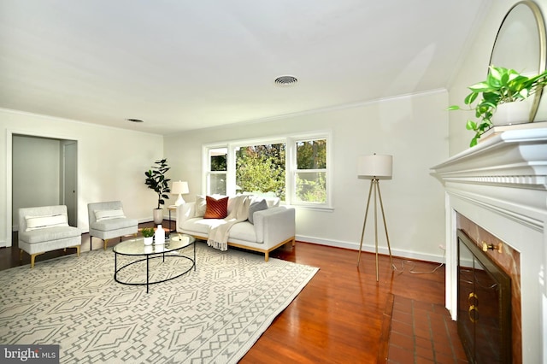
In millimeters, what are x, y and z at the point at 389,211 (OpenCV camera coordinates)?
(1795, 457, 3496)

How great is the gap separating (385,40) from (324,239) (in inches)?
120

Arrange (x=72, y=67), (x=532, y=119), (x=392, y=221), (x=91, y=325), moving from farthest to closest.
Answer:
(x=392, y=221) > (x=72, y=67) > (x=91, y=325) > (x=532, y=119)

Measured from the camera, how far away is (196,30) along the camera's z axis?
6.16 ft

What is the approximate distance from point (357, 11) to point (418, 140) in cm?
228

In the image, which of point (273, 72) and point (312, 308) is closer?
point (312, 308)

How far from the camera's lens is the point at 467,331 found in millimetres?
1497

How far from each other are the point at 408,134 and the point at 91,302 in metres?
4.38

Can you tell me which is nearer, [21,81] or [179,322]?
[179,322]

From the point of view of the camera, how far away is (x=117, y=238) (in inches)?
176

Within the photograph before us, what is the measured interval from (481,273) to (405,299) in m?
1.19

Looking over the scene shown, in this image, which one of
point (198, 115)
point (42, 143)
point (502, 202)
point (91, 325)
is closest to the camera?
point (502, 202)

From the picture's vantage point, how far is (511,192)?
2.55 ft

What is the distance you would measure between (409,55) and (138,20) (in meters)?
2.48

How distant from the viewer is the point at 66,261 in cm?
328

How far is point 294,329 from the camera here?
73.4 inches

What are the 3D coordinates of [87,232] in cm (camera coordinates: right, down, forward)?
(-409, 112, 496)

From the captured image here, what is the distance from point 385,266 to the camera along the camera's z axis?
3.12 metres

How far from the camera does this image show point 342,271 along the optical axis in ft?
9.74

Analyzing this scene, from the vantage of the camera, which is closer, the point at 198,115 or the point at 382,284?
the point at 382,284

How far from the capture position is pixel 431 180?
3.20 m

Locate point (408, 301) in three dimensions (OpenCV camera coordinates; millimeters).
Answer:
(1318, 1167, 2209)

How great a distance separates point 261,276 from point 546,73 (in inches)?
109
